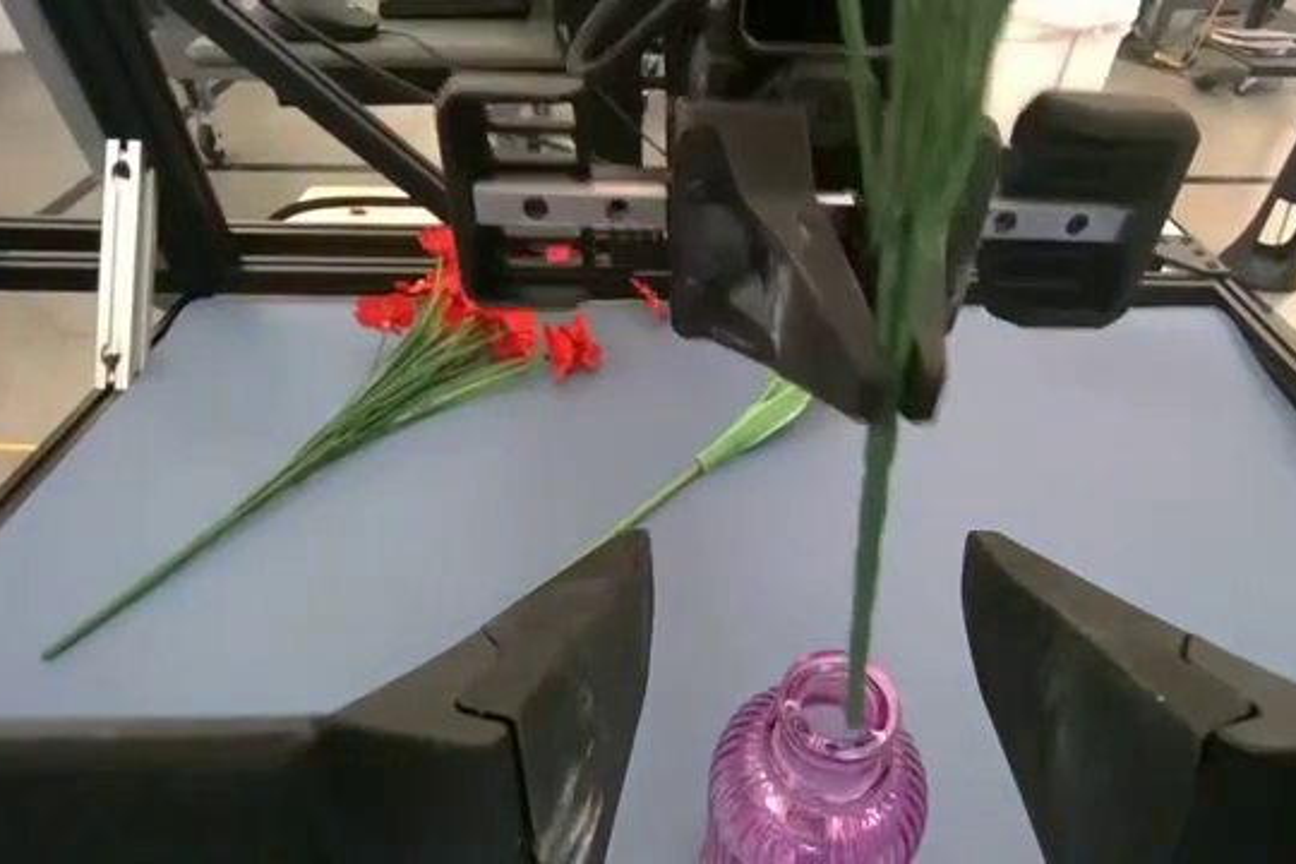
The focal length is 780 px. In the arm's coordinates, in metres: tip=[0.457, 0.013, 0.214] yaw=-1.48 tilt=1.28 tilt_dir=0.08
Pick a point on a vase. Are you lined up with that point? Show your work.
Vase: at (817, 783)
Spot straight below the gripper: below the picture
Gap right in the picture ≈ 0.012 m
Gap up in the picture ≈ 0.024 m
Picture right, in the arm's axes = (cos(yaw), sin(yaw)) = (cos(-1.48), sin(-1.48)) = (0.091, -0.996)
Picture up, in the arm's axes = (-sin(yaw), cos(yaw)) = (0.996, 0.091)
Move = gap right * picture right + gap up * picture up = 0.012 * (0.091, -0.996) + 0.024 * (0.996, 0.091) = (0.025, -0.010) m
New position = tip + move = (0.457, 0.013) + (0.025, -0.010) = (0.482, 0.003) m
Distance to move = sqrt(0.025^2 + (-0.010)^2) = 0.027 m
Lined up (within 0.02 m)? 0.027 >= 0.02, so no
